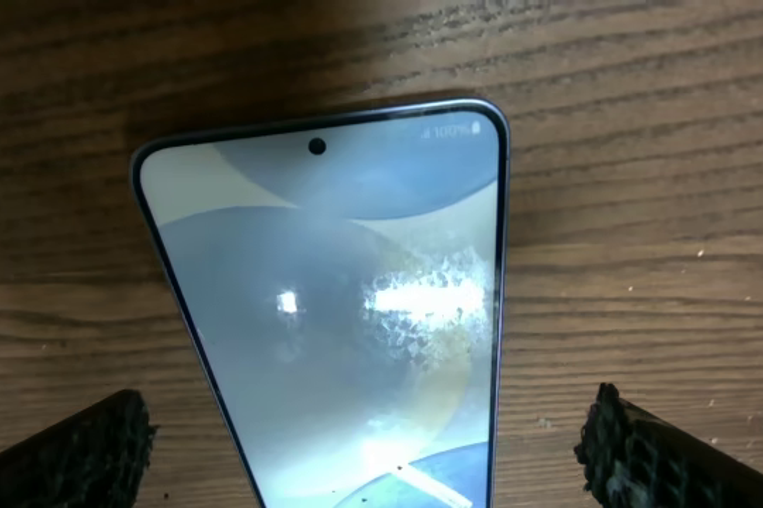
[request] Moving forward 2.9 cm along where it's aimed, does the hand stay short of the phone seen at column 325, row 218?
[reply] no
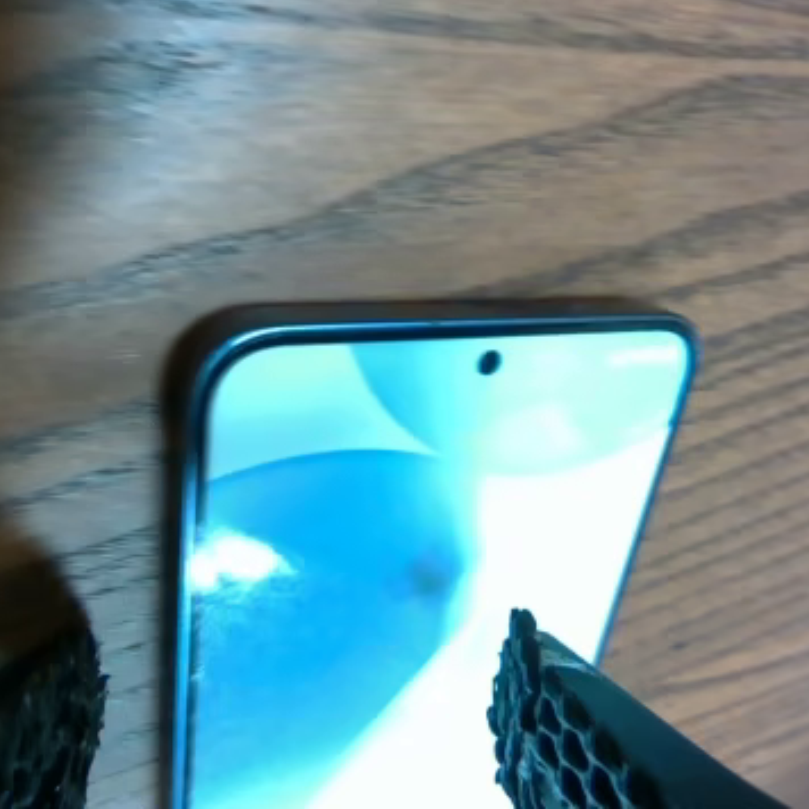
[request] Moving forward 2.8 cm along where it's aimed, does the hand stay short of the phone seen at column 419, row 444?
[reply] no
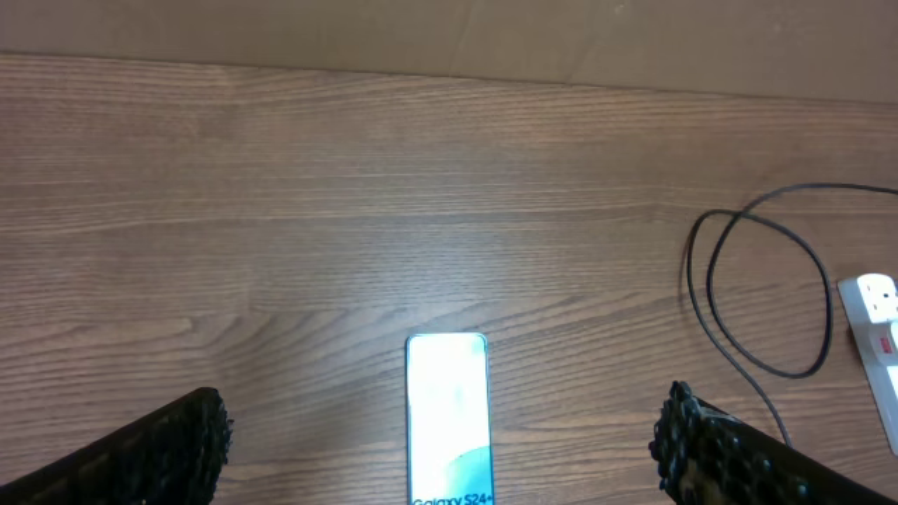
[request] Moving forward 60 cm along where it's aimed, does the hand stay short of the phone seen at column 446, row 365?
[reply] no
